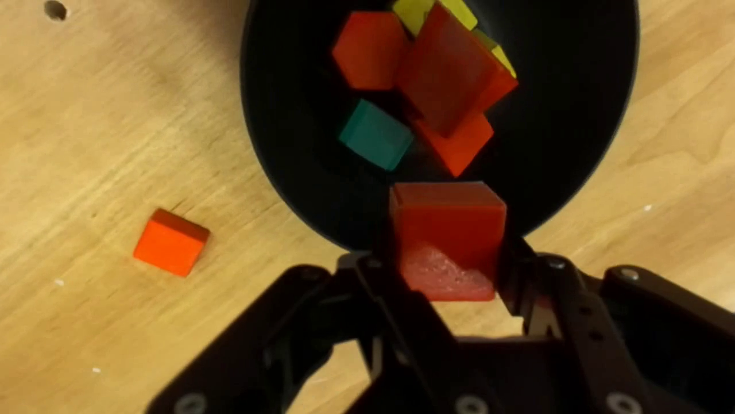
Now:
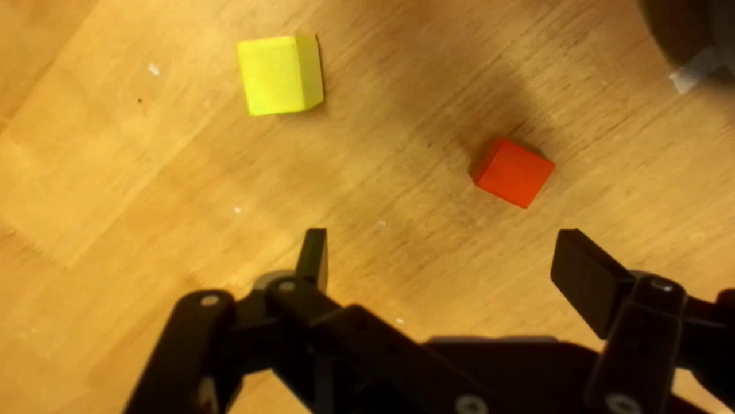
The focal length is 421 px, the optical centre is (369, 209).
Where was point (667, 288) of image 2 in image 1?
on the gripper
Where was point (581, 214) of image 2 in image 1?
[252, 279]
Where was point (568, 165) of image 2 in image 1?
[232, 238]
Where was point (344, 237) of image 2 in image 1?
[20, 294]
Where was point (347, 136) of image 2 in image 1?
[4, 202]
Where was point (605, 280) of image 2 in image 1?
on the gripper
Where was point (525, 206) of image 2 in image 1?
[182, 275]
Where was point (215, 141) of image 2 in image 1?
out of view
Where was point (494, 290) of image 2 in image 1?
[185, 342]
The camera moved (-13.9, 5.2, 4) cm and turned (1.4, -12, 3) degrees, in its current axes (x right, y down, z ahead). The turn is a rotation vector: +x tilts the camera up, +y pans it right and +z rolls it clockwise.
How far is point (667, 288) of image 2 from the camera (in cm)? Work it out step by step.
In image 1: it moves with the camera, so can't triangulate
Estimated depth ~ 11.3 cm
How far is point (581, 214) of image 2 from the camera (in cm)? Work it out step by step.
In image 1: (252, 279)
Lens distortion: small
Corrected for the turn = (252, 279) rotated by (-1.4, 12, -3) degrees = (347, 291)
Shift in x = 347 - 581 = -234 px
Pixels from centre = 347 - 369 = -22 px
Depth = (focal length * move right - pixels from centre * move ahead) / shift = (421 * (-13.9) - (-22) * 4) / (-234) = (-5851.9 - (-88)) / (-234) = -5763.9 / (-234) = 24.6 cm
